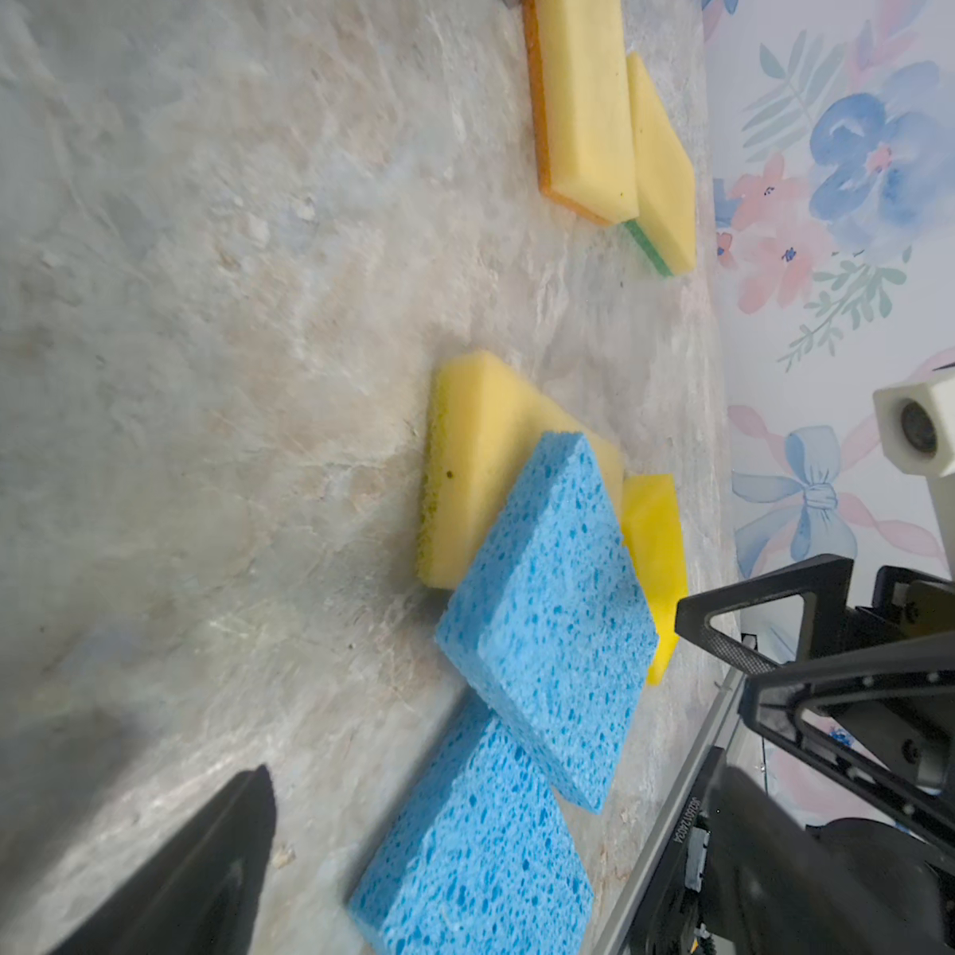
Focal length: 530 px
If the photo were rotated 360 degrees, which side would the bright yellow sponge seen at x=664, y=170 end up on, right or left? Right.
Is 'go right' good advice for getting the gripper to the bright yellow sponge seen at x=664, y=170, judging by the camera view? Yes.
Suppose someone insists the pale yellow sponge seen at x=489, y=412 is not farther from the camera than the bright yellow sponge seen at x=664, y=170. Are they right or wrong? Right.
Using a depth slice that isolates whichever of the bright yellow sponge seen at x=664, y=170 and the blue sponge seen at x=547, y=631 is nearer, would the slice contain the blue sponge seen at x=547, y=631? Yes.
